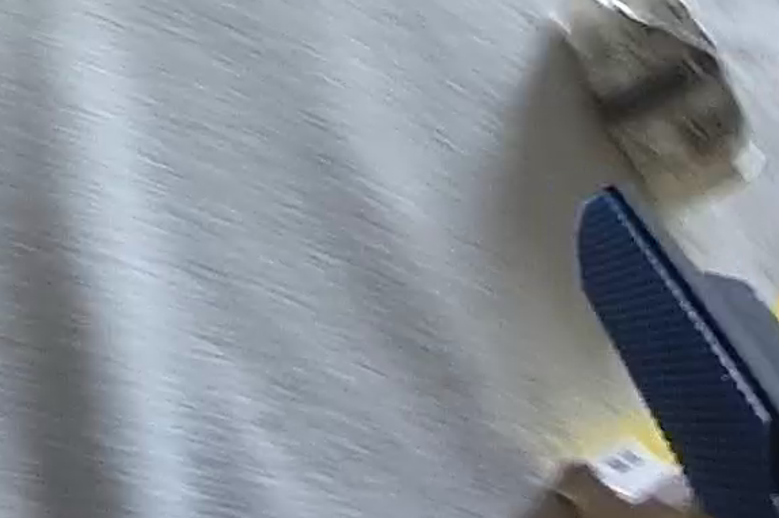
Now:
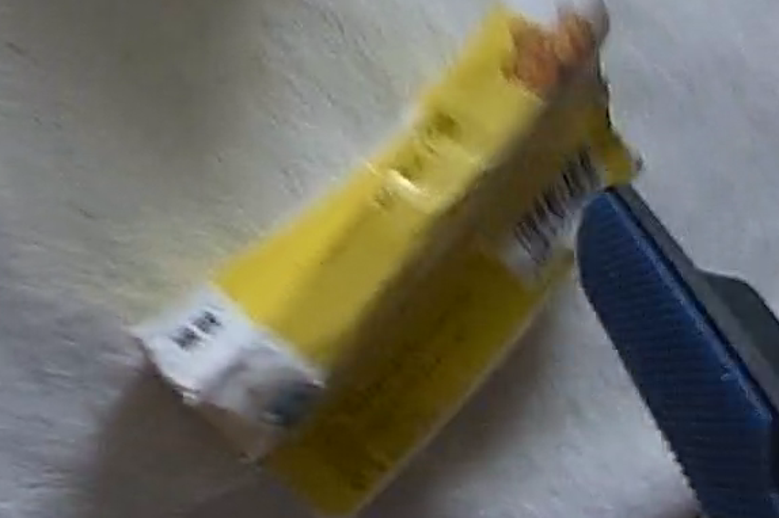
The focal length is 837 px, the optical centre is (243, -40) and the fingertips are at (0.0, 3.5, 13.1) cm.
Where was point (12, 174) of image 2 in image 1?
[493, 346]
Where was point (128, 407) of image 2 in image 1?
[534, 514]
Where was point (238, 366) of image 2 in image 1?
[654, 484]
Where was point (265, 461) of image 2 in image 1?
out of view
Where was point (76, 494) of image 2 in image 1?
out of view
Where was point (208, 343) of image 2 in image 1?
[634, 470]
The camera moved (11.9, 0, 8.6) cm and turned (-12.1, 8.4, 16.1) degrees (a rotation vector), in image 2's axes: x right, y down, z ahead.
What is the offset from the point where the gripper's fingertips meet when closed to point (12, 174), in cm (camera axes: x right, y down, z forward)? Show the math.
Same point in image 1: (493, 346)
Lens distortion: too large to triangulate
Depth ≈ 17.9 cm
Right of the camera ≈ -5.2 cm
Down from the camera ≈ 4.8 cm
Offset = (right, down, depth) − fingertips = (-5.2, 4.8, 17.9) − (0.0, 3.5, 13.1) = (-5.2, 1.3, 4.8) cm
Is that point where the fingertips would close? no
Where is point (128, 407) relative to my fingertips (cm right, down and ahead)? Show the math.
Same point in image 1: (534, 514)
Lens distortion: too large to triangulate
Depth ≈ 16.0 cm
Right of the camera ≈ -2.5 cm
Down from the camera ≈ 9.6 cm
Offset = (right, down, depth) − fingertips = (-2.5, 9.6, 16.0) − (0.0, 3.5, 13.1) = (-2.5, 6.1, 2.9) cm
Is that point where the fingertips would close? no
